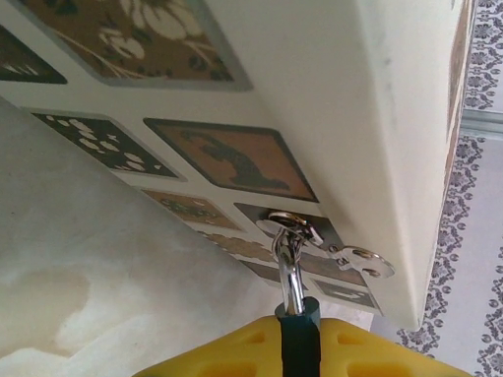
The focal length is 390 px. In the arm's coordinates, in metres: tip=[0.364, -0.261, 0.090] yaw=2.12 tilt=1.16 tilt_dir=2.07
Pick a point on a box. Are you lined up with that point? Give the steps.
Box: at (315, 77)
Spot straight below the gripper: (86, 261)
Offset right in the image ≈ -0.014 m (measured parallel to the ground, though from here the point appears right of the landing spot)
Offset up in the image ≈ 0.065 m
Image right, in the arm's axes = (cos(yaw), sin(yaw)) = (cos(2.12), sin(2.12)) = (-0.522, 0.853)
Image up, in the arm's axes = (-sin(yaw), cos(yaw)) = (-0.853, -0.522)
Move = offset right · image right + offset up · image up = -0.014 · (-0.522, 0.853) + 0.065 · (-0.853, -0.522) = (-0.048, -0.046) m
New position = tip + move = (0.364, -0.261) + (-0.048, -0.046) = (0.316, -0.307) m
Distance to move = √((-0.048)² + (-0.046)²) = 0.066 m
Lined up (within 0.02 m)? 0.066 ≥ 0.02, so no
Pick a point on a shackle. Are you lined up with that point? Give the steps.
Shackle: at (288, 239)
Spot straight below the gripper: (86, 261)
Offset right in the image ≈ 0.011 m
Offset up in the image ≈ 0.020 m
Image right, in the arm's axes = (cos(yaw), sin(yaw)) = (cos(2.12), sin(2.12)) = (-0.522, 0.853)
Image up, in the arm's axes = (-sin(yaw), cos(yaw)) = (-0.853, -0.522)
Move = offset right · image right + offset up · image up = 0.011 · (-0.522, 0.853) + 0.020 · (-0.853, -0.522) = (-0.023, -0.001) m
New position = tip + move = (0.364, -0.261) + (-0.023, -0.001) = (0.341, -0.262) m
Distance to move = √((-0.023)² + (-0.001)²) = 0.023 m
Lined up (within 0.02 m)? 0.023 ≥ 0.02, so no
